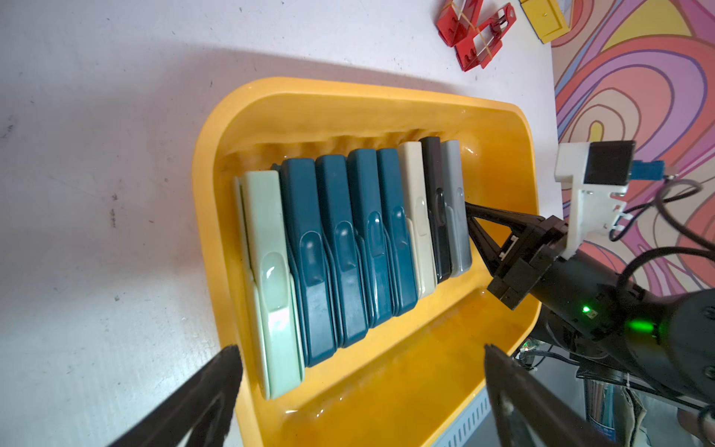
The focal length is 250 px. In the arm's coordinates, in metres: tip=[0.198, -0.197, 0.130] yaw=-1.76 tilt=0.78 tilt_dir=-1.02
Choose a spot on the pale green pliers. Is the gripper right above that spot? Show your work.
Pale green pliers: at (270, 270)
Going straight down, the gripper lands at: (283, 306)
Gap right in the picture ≈ -0.008 m
Gap up in the picture ≈ 0.023 m
Picture right, in the arm's axes = (cos(yaw), sin(yaw)) = (cos(-1.76), sin(-1.76)) = (-0.188, -0.982)
Picture up, in the arm's axes = (-sin(yaw), cos(yaw)) = (0.982, -0.188)
Move = gap right × picture right + gap up × picture up = -0.008 × (-0.188, -0.982) + 0.023 × (0.982, -0.188) = (0.024, 0.004) m
New position = tip + move = (0.198, -0.197) + (0.024, 0.004) = (0.222, -0.193) m
Distance to move = √(0.024² + 0.004²) = 0.024 m
Lined up (within 0.02 m)? 0.024 ≥ 0.02, so no
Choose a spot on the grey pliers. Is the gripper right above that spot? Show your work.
Grey pliers: at (455, 208)
Going straight down, the gripper lands at: (283, 306)
Gap right in the picture ≈ 0.183 m
Gap up in the picture ≈ 0.066 m
Picture right, in the arm's axes = (cos(yaw), sin(yaw)) = (cos(-1.76), sin(-1.76)) = (-0.188, -0.982)
Picture up, in the arm's axes = (-sin(yaw), cos(yaw)) = (0.982, -0.188)
Move = gap right × picture right + gap up × picture up = 0.183 × (-0.188, -0.982) + 0.066 × (0.982, -0.188) = (0.030, -0.192) m
New position = tip + move = (0.198, -0.197) + (0.030, -0.192) = (0.228, -0.389) m
Distance to move = √(0.030² + (-0.192)²) = 0.194 m
Lined up (within 0.02 m)? 0.194 ≥ 0.02, so no
